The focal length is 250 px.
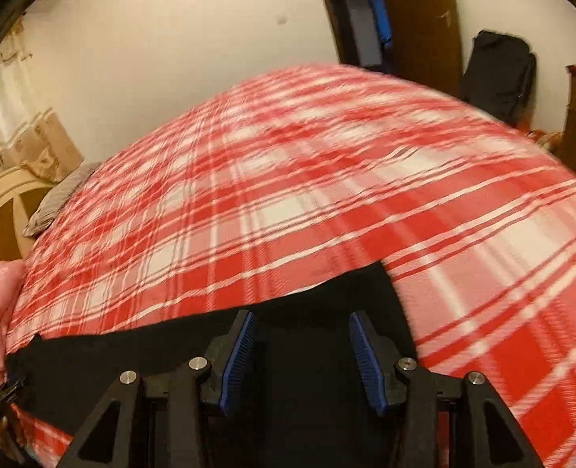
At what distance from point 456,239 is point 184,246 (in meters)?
0.283

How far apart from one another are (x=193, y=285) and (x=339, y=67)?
110.6 centimetres

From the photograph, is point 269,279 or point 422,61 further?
point 422,61

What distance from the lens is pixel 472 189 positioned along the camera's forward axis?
0.179 metres

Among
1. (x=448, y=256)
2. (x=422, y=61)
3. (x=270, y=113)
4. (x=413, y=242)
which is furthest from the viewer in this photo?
(x=422, y=61)

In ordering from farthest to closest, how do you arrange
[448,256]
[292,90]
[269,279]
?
1. [292,90]
2. [269,279]
3. [448,256]

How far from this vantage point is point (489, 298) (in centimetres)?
9.9

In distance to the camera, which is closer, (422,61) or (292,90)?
(292,90)

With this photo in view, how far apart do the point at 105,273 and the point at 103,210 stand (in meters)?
0.316

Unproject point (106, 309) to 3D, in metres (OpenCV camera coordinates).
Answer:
(-0.267, 0.104, 0.273)

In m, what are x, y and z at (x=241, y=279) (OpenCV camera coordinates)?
(-0.039, 0.038, 0.201)

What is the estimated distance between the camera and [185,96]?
70.60 inches

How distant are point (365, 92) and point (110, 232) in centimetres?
70.4

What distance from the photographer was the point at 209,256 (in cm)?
24.6

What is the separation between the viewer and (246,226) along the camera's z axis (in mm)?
267

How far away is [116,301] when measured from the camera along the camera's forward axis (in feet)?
0.898

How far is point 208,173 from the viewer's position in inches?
16.86

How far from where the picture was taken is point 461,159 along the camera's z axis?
0.228 metres

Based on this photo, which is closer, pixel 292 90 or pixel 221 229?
pixel 221 229

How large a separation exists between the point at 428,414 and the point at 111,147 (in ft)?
8.452

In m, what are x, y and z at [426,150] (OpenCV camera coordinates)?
(0.177, -0.112, 0.269)

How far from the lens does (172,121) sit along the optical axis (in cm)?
114.8

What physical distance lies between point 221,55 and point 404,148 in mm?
2133
